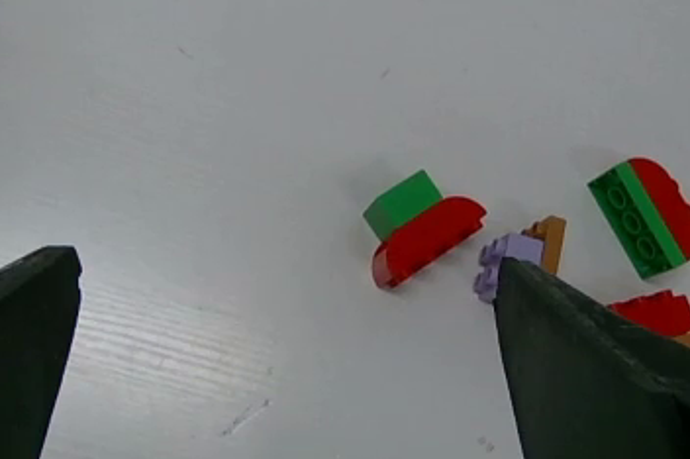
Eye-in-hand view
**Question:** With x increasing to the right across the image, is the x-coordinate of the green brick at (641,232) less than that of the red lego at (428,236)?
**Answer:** no

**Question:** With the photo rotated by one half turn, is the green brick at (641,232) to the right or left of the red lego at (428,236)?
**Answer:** left

